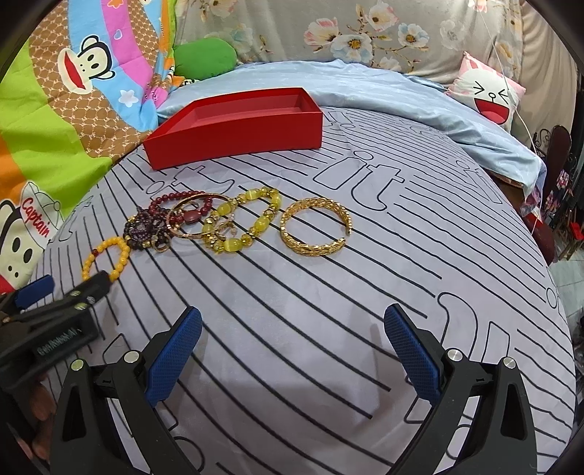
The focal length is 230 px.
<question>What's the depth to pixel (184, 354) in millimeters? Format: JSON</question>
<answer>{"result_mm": 87}</answer>
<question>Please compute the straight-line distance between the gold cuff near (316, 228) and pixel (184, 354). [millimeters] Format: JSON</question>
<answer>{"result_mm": 132}</answer>
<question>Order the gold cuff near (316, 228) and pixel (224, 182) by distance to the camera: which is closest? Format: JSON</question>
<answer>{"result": "gold cuff near (316, 228)"}</answer>
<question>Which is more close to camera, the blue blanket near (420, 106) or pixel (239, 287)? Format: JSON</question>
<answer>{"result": "pixel (239, 287)"}</answer>
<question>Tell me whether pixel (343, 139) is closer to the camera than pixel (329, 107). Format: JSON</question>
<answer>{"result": true}</answer>
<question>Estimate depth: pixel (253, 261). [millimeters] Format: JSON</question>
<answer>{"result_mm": 161}</answer>
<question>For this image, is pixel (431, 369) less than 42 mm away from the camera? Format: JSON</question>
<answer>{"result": false}</answer>
